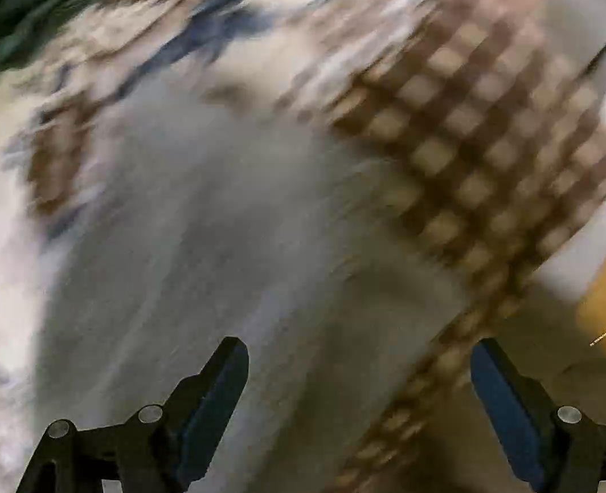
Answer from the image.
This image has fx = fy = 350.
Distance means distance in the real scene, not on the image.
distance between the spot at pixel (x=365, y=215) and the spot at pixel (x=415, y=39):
5.5in.
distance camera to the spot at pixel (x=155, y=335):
8.2in.
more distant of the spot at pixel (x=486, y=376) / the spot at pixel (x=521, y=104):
The spot at pixel (x=521, y=104).
